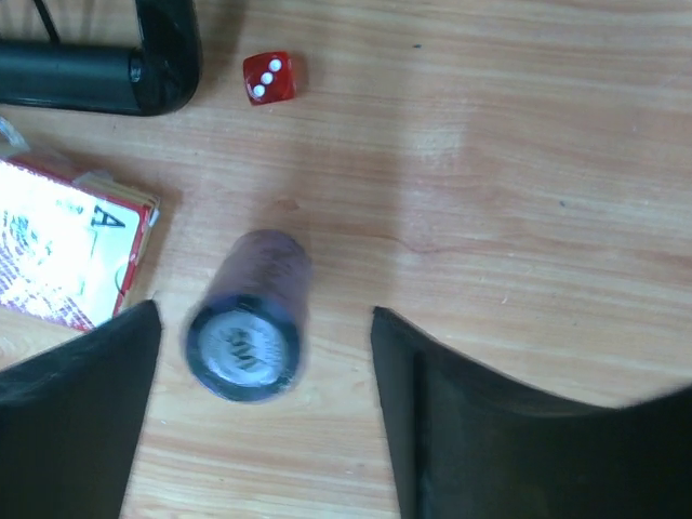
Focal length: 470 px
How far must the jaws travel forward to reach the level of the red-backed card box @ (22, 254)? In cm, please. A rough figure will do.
~4 centimeters
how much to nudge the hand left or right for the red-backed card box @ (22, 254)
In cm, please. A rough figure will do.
Left 10 centimeters
